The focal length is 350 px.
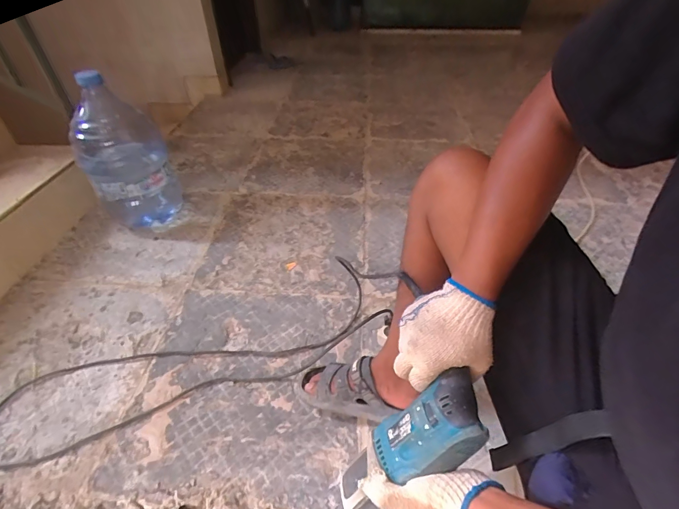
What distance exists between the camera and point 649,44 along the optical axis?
0.863ft

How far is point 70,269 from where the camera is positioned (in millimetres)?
1068

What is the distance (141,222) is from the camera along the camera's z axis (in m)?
1.18

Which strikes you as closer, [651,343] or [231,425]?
[651,343]

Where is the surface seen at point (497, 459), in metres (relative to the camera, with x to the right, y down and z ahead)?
(0.194, 0.252, 0.432)

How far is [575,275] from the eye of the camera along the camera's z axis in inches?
16.46

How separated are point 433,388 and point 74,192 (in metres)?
1.22

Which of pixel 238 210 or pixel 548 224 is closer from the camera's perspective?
pixel 548 224

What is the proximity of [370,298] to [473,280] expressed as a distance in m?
0.56

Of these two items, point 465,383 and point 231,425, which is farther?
point 231,425

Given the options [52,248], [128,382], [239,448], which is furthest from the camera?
[52,248]

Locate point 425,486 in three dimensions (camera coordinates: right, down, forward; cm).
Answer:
(9.6, 25.9, 39.3)

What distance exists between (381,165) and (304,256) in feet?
2.18

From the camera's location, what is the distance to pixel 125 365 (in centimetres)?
83.3

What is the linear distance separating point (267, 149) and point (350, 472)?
1430 mm

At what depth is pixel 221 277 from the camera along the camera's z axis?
1.04 meters

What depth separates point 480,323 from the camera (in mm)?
413

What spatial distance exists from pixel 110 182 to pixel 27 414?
0.62m

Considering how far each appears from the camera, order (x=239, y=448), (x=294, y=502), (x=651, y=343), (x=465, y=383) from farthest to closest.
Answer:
(x=239, y=448), (x=294, y=502), (x=465, y=383), (x=651, y=343)

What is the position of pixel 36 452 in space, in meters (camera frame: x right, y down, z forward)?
(-0.591, 0.387, 0.685)

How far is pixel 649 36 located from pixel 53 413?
1.09 metres

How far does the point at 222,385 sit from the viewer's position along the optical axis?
0.79 metres

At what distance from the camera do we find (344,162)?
62.31 inches
